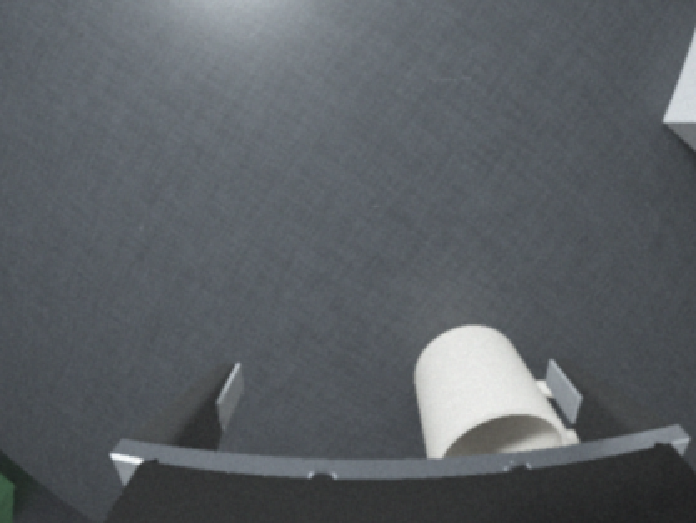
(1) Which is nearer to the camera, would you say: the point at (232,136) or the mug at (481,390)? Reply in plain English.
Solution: I'd say the mug at (481,390).
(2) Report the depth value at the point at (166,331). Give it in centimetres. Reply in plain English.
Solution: The point at (166,331) sits about 25.6 centimetres away.
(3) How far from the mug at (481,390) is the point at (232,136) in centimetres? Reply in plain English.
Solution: My estimate is 18.2 centimetres.
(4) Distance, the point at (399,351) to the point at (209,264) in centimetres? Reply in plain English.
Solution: About 12.5 centimetres.
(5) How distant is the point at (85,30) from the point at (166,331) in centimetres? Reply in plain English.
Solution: About 20.2 centimetres, straight-line.
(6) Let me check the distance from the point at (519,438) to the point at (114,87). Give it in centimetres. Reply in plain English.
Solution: It comes to 31.4 centimetres.
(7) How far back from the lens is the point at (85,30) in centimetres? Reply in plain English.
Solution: It's 20.4 centimetres away.
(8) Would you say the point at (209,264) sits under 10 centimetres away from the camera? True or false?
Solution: false
